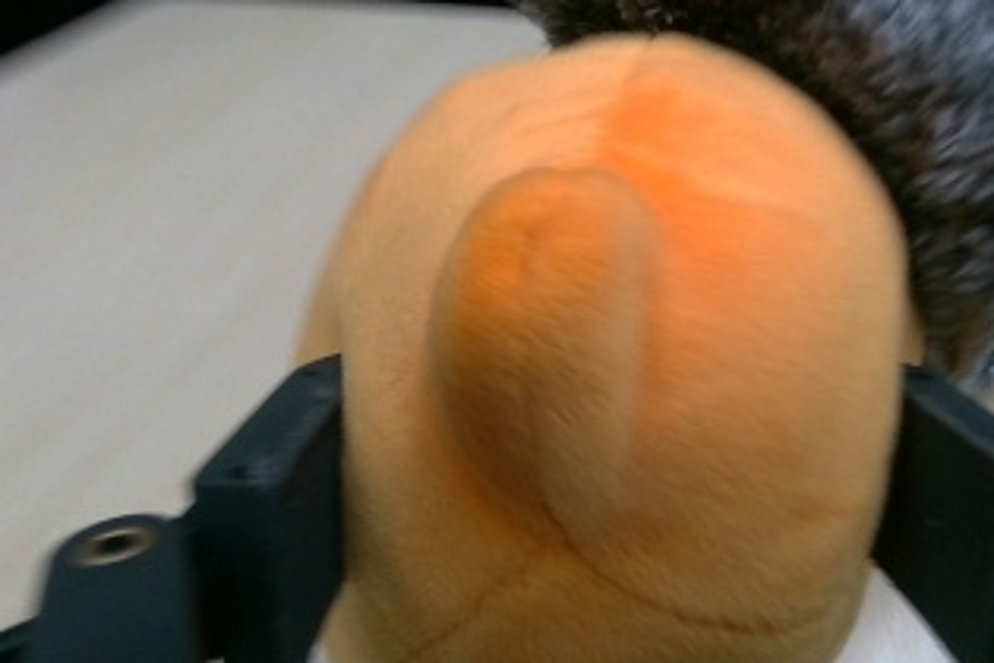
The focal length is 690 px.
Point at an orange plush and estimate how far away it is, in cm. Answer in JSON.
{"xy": [610, 314], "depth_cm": 6.5}
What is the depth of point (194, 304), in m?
0.26
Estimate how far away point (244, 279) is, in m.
0.27
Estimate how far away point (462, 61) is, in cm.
39.3
